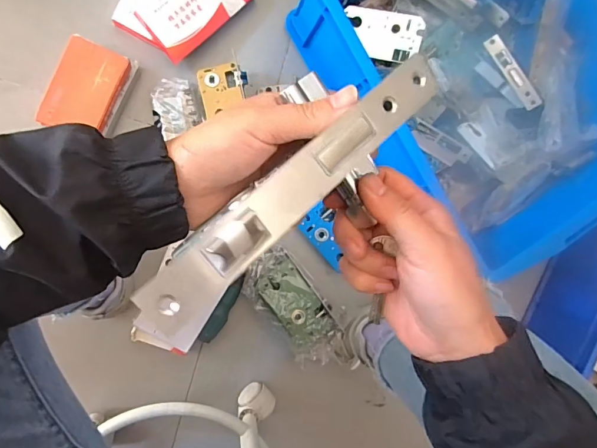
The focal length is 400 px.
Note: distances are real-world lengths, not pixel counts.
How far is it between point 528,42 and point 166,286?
0.648m

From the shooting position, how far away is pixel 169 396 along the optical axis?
640mm

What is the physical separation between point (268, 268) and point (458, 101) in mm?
409

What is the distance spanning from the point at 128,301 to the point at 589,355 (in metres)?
0.696

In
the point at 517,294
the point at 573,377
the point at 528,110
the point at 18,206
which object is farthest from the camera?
the point at 517,294

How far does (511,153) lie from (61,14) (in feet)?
2.362

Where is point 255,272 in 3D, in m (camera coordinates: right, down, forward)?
(-0.069, 0.074, 0.621)

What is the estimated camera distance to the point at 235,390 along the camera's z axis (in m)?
0.661

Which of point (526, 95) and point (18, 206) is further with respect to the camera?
point (526, 95)

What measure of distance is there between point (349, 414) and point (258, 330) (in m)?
0.227

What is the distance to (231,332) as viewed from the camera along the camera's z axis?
2.112 feet

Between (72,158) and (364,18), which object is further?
(364,18)

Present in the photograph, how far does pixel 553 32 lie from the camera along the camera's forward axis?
604mm

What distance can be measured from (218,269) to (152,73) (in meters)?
0.549

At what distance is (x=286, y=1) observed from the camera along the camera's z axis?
2.112 feet

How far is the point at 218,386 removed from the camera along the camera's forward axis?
0.658 meters

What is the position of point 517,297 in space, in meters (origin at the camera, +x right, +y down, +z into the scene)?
(0.400, 0.135, 0.787)

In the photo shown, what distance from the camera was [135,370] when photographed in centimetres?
61.9

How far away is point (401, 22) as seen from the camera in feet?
1.940

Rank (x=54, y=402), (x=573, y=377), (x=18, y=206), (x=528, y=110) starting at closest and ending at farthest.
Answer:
1. (x=18, y=206)
2. (x=54, y=402)
3. (x=573, y=377)
4. (x=528, y=110)

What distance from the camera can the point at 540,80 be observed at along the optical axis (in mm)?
634

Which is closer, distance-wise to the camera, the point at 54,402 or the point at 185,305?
the point at 54,402

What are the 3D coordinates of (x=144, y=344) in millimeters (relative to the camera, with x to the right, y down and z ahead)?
(-242, 187, 614)
